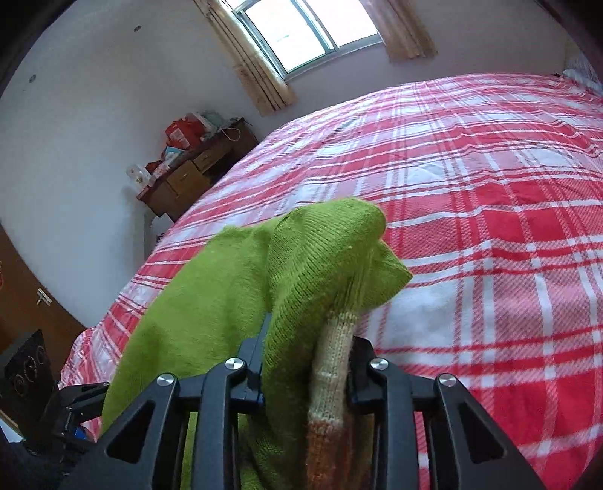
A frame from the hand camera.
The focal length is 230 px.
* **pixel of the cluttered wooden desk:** column 196, row 166
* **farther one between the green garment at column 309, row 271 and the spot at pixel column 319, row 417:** the green garment at column 309, row 271
